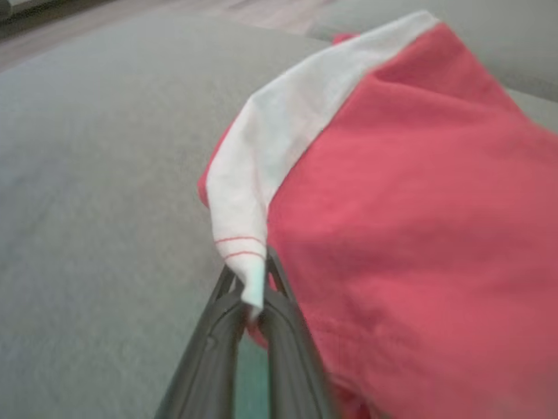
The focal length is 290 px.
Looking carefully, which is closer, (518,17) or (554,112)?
(554,112)

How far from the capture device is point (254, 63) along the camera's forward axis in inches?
11.83

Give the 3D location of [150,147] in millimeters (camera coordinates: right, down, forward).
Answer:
(-96, -46, 210)

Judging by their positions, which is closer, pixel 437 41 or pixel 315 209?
pixel 315 209

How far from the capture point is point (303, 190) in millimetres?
134

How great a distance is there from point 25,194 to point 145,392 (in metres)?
0.169

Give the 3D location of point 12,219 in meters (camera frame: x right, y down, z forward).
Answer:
(-0.181, 0.006, 0.174)

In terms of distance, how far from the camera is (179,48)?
1.110 feet

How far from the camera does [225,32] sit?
37.9 cm

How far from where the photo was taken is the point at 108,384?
117 mm

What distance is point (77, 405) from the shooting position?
4.43 inches

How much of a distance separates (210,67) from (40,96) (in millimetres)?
175

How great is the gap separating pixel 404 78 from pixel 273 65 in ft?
0.571

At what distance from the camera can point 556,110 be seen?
26.3 cm

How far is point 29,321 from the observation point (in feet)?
0.442

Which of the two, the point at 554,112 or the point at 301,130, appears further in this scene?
the point at 554,112

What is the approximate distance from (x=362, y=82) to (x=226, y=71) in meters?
0.180

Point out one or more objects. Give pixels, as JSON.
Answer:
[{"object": "white hem", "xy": [249, 256]}]
